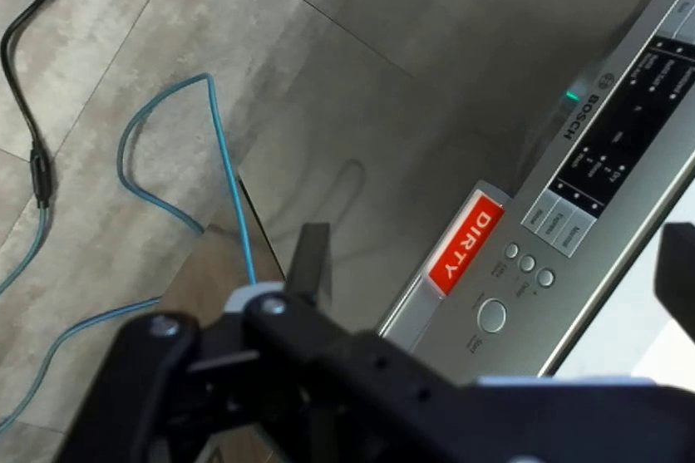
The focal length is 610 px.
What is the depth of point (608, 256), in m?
0.352
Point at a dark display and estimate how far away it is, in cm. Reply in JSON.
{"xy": [646, 98], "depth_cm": 38.0}
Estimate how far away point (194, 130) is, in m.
1.015
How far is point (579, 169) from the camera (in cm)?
38.9
